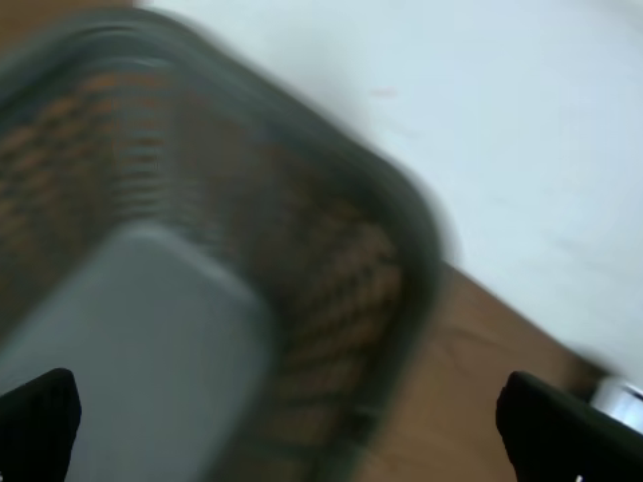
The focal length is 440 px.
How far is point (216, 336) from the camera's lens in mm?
459

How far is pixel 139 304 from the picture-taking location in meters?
0.447

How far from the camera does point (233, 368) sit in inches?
17.71

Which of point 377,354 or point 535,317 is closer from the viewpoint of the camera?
point 377,354

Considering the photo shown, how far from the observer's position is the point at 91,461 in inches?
14.81

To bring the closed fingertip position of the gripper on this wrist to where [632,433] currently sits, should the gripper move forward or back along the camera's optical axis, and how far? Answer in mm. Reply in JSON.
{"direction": "back", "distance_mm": 23}

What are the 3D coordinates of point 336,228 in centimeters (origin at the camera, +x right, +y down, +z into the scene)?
(1.1, -1.0, 33.5)

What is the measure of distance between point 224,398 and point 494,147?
37.2cm

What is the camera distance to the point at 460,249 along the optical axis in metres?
0.587

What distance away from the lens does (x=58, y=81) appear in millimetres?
272

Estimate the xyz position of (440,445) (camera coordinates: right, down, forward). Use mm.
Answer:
(140, 244, 529)

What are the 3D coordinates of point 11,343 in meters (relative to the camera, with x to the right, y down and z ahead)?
(-0.294, 0.097, 0.386)

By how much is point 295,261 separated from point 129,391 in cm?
20.8

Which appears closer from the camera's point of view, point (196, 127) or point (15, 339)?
point (196, 127)

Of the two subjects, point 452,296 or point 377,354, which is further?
point 452,296

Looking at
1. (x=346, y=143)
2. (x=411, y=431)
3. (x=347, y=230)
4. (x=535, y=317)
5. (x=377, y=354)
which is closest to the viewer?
(x=377, y=354)

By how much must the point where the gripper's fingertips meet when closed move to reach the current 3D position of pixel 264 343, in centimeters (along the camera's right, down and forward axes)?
(-5.4, 7.8, 37.6)

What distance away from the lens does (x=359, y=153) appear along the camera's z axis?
0.976ft

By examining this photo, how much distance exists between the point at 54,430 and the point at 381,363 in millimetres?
198

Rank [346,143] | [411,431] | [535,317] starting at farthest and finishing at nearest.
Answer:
1. [535,317]
2. [411,431]
3. [346,143]

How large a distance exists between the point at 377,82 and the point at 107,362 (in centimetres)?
39.5

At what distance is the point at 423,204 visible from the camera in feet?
0.950

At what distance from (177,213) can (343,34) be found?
24.8 centimetres

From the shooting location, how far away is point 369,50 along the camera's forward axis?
437mm

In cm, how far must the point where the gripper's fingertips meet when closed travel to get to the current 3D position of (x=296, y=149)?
23.1

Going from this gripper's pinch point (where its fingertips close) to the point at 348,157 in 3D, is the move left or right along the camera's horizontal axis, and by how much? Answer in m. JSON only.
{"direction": "right", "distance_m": 0.027}

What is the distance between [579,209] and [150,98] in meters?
0.417
